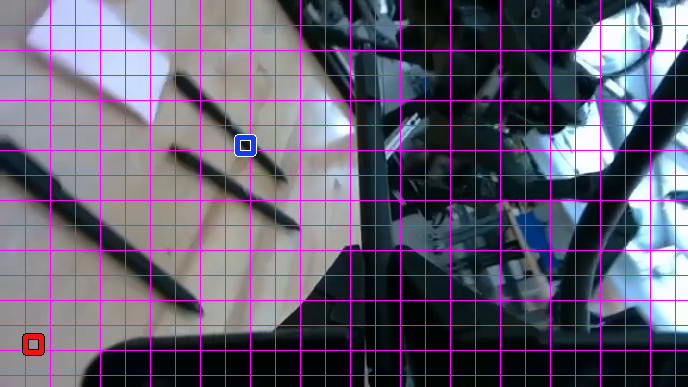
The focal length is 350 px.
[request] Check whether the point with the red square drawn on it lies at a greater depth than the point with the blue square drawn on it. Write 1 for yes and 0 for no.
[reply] 0
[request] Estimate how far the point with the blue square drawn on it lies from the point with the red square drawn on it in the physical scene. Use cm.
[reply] 21.7 centimeters.
